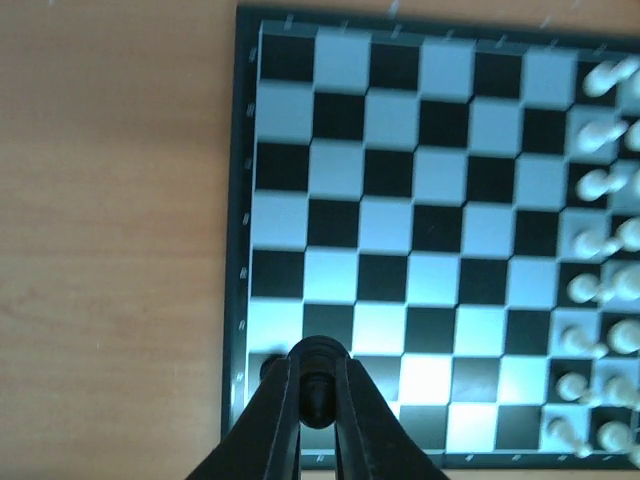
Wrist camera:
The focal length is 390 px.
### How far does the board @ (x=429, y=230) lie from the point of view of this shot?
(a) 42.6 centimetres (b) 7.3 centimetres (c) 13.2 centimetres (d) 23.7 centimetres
d

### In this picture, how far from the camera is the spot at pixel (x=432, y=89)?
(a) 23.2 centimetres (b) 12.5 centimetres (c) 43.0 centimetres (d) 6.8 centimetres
a

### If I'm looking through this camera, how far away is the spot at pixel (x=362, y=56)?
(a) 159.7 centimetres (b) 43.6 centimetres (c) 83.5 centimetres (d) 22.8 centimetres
d

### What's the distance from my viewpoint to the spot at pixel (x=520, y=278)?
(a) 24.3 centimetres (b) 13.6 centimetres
a

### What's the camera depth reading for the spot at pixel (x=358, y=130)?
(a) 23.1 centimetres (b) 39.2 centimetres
a

